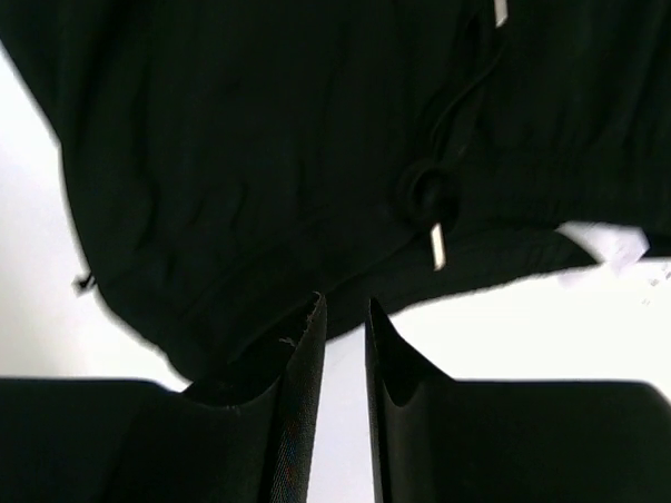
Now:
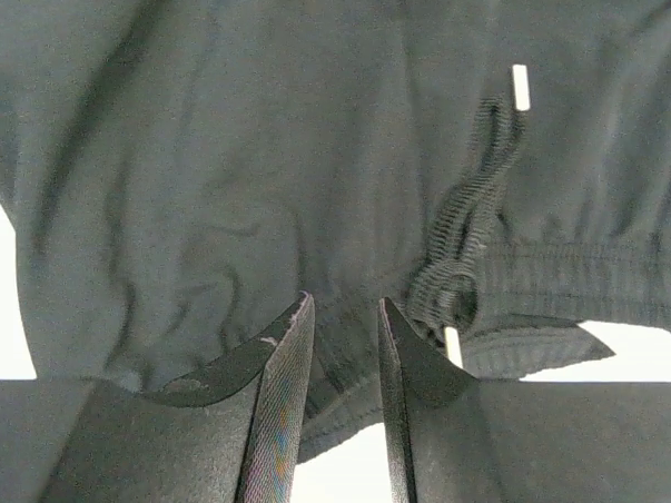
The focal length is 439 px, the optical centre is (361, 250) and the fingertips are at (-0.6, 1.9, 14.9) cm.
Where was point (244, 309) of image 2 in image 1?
[251, 208]
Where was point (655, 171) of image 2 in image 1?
[628, 80]
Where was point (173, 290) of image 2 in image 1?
[190, 188]
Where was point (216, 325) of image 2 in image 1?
[227, 221]
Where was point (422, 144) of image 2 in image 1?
[405, 52]
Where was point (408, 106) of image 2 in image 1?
[393, 15]
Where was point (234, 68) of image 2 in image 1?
out of view
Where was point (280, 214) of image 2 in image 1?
[282, 118]
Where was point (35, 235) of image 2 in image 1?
[74, 135]
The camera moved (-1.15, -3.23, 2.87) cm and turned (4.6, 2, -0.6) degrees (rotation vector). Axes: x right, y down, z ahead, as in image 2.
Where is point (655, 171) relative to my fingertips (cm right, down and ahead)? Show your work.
In image 1: (628, 80)
Lens distortion: small
Corrected for the turn = (628, 80) rotated by (-4.6, -2, 0.6) degrees = (602, 125)
Disparity in x = 602 - 655 = -53 px
Pixels from centre = 602 - 361 = 241 px
Depth = (focal length × move right - pixels from centre × move ahead) / disparity = (439 × (-1.15) - 241 × 2.87) / (-53) = (-504.85 - 691.67) / (-53) = -1196.52 / (-53) = 22.6 cm
Right of the camera ≈ 15.4 cm
Down from the camera ≈ -4.1 cm
Offset = (right, down, depth) - fingertips = (15.4, -4.1, 22.6) - (-0.6, 1.9, 14.9) = (16.0, -6.0, 7.7) cm
Between the fingers? no
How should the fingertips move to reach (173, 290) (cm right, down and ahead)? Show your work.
In image 1: (190, 188)
Lens distortion: small
Corrected for the turn = (190, 188) rotated by (-4.6, -2, 0.6) degrees = (174, 221)
Disparity in y = 221 - 290 = -69 px
Pixels from centre = 221 - 250 = -29 px
Depth = (focal length × move down - pixels from centre × move ahead) / disparity = (439 × (-3.23) - (-29) × 2.87) / (-69) = (-1417.97 - (-83.23)) / (-69) = -1334.74 / (-69) = 19.3 cm
Right of the camera = (x - centre x) × depth / focal length = (173 - 361) × 19.3 / 439 = -8.3 cm
Down from the camera = (y - centre y) × depth / focal length = (290 - 250) × 19.3 / 439 = 1.8 cm
Offset = (right, down, depth) - fingertips = (-8.3, 1.8, 19.3) - (-0.6, 1.9, 14.9) = (-7.7, -0.1, 4.4) cm
Between the fingers? no
